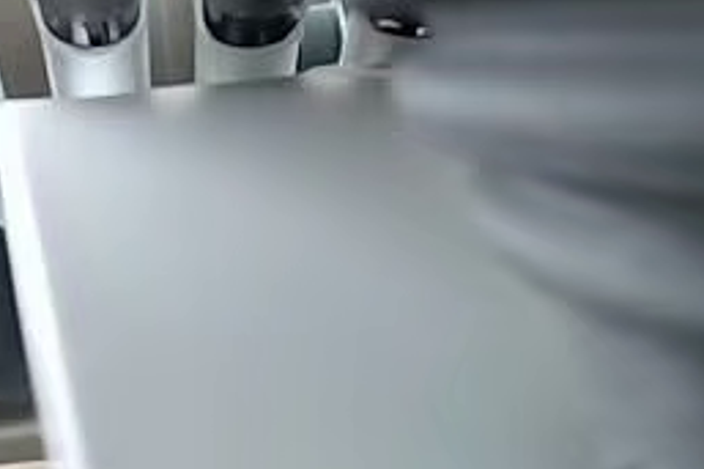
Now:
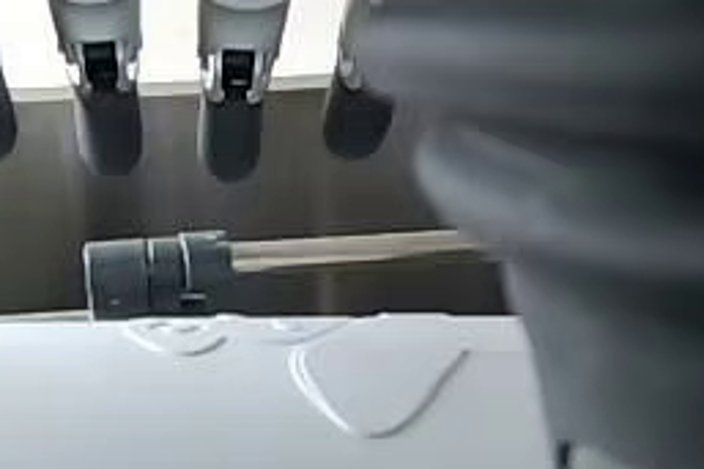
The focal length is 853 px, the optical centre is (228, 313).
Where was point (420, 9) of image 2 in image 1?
on the gripper
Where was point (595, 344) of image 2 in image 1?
on the gripper
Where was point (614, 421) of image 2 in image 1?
on the gripper
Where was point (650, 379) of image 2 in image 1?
on the gripper
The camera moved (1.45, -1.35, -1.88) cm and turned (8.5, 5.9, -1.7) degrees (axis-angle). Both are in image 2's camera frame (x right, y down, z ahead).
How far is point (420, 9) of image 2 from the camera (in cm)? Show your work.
Same point in image 1: it moves with the camera, so can't triangulate
Depth by eye ≈ 6.2 cm
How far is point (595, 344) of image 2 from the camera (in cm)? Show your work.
Same point in image 1: it moves with the camera, so can't triangulate
Depth by eye ≈ 6.2 cm
